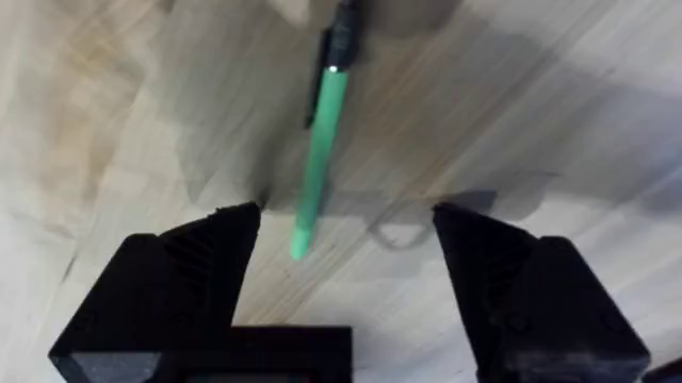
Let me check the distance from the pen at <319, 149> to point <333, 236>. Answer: 6.1 centimeters
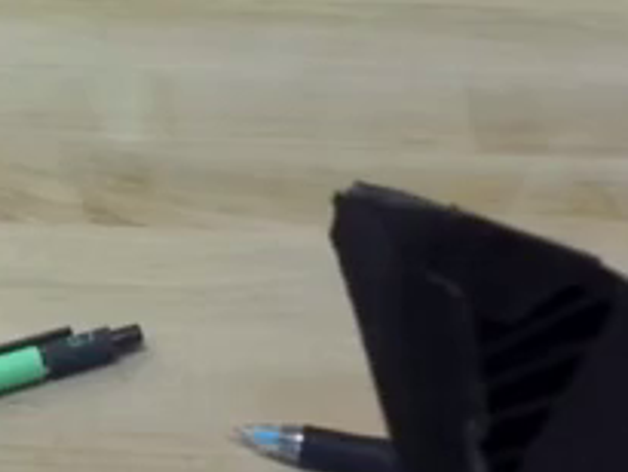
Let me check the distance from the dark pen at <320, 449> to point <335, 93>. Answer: 17.7 centimeters
